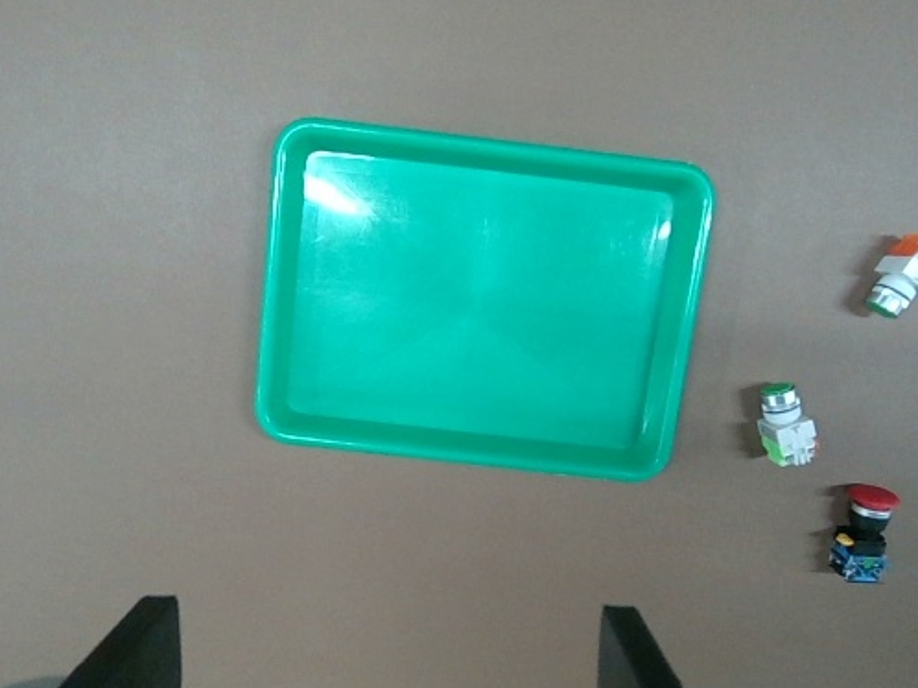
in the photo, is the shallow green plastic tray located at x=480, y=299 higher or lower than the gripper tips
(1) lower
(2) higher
2
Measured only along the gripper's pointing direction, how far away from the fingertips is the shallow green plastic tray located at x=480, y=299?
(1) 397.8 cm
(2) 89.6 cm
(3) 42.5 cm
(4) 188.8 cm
3
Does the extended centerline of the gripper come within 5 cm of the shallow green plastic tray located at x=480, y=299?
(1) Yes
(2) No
2
